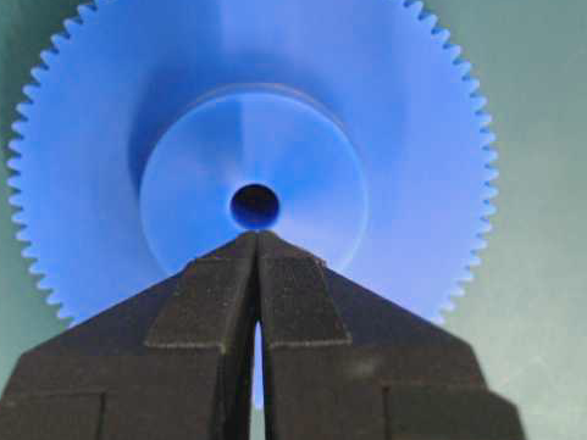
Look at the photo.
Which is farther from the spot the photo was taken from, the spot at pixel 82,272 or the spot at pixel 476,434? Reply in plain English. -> Comparing the spot at pixel 476,434 and the spot at pixel 82,272, the more distant object is the spot at pixel 82,272.
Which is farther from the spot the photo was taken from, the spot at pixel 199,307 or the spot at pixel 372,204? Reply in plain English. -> Comparing the spot at pixel 372,204 and the spot at pixel 199,307, the more distant object is the spot at pixel 372,204.
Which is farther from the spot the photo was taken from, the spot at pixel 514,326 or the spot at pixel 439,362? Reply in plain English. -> Comparing the spot at pixel 439,362 and the spot at pixel 514,326, the more distant object is the spot at pixel 514,326.
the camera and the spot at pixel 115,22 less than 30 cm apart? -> Yes.
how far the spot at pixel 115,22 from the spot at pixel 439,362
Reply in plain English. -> The segment joining the spot at pixel 115,22 and the spot at pixel 439,362 has a length of 12.8 cm.
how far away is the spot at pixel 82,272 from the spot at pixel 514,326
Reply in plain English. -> The spot at pixel 82,272 lies at a distance from the spot at pixel 514,326 of about 12.4 cm.
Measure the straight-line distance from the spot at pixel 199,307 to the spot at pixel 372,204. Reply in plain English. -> A straight line from the spot at pixel 199,307 to the spot at pixel 372,204 would be 9.5 cm long.
